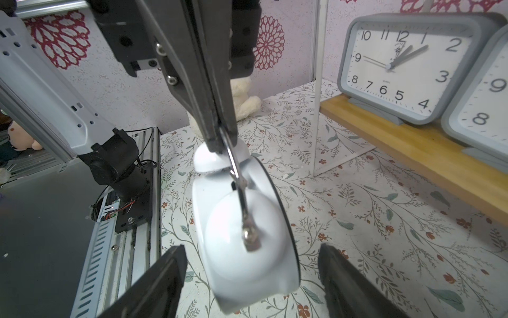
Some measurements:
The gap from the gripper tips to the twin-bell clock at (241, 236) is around 0.025 m.
